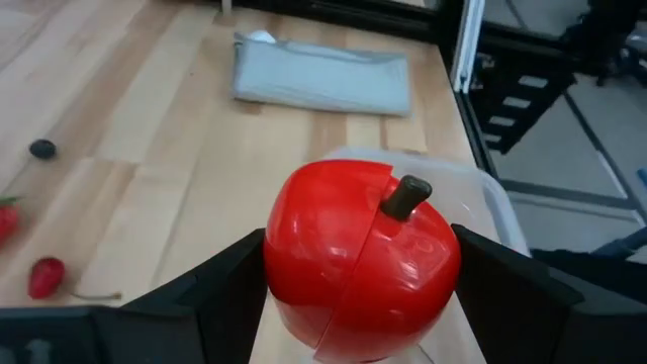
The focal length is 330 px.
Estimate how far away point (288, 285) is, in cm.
8.5
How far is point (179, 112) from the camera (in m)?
0.314
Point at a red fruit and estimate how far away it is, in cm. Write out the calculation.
Pixel: (48, 269)
Opposite edges: (41, 298), (51, 257)
Span in pixels = √((51 - 41)² + (298 - 257)²) = 42 px
Physical span ≈ 2.5 cm
Depth = focal length × physical span / span in pixels = 330 × 2.5 / 42 = 19.6 cm
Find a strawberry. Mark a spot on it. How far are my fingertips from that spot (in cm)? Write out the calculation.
Where the fingertips would meet: pixel (357, 242), depth ≈ 11.0 cm
Strawberry: pixel (7, 207), depth ≈ 20.9 cm
Forward = object depth - fingertip depth = 20.9 - 11.0 = 9.9 cm
Right of the fingertips ≈ -21.7 cm
Down from the fingertips ≈ -0.4 cm
Total distance = √(forward² + right² + down²) = √(9.9² + (-21.7)² + (-0.4)²) = 23.9 cm
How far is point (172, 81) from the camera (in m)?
0.338
